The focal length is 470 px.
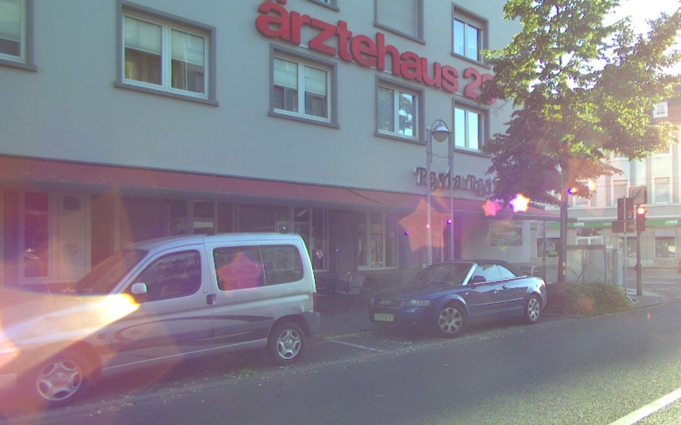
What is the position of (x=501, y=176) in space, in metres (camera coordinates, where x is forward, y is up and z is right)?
(13.03, 0.97, 4.55)

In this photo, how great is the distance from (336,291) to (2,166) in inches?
301

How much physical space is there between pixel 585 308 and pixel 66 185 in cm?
1104

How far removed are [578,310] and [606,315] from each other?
0.60 meters

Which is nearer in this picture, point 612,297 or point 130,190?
point 130,190

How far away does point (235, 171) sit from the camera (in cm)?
1092

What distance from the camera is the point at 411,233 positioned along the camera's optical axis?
46.4 ft

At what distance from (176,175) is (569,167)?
11108 mm

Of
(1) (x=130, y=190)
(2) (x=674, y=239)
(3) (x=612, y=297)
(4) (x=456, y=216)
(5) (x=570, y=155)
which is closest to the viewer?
(1) (x=130, y=190)

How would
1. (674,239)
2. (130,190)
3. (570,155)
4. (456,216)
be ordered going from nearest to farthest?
(130,190) → (570,155) → (456,216) → (674,239)

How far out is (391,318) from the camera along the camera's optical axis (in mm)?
8219

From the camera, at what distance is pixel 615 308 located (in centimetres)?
1141

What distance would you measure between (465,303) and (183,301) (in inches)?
204

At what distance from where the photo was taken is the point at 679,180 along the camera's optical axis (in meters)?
36.2

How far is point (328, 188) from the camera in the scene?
1178 centimetres

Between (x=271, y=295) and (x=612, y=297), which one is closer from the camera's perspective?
(x=271, y=295)

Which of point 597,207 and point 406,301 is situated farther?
point 597,207

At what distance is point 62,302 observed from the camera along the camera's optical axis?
4860 millimetres

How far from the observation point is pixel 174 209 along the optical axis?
1504 cm

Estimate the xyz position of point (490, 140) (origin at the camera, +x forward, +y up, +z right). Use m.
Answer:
(13.64, 2.03, 4.40)

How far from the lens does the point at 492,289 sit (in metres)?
8.95

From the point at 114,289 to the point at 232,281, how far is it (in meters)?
1.99

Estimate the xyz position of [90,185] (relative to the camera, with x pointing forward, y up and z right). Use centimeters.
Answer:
(739, 39, -386)
